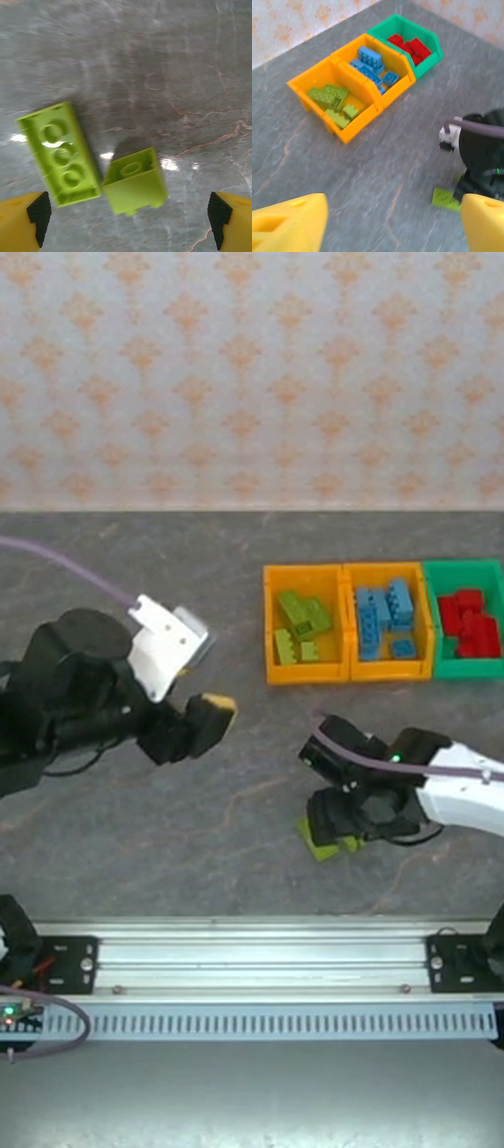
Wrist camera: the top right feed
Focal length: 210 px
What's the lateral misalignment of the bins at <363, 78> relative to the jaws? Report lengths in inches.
2.7 inches left.
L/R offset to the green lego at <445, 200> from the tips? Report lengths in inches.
3.9 inches right.
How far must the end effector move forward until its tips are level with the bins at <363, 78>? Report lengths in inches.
15.2 inches.
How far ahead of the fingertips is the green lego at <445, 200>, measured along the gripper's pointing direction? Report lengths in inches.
9.0 inches.
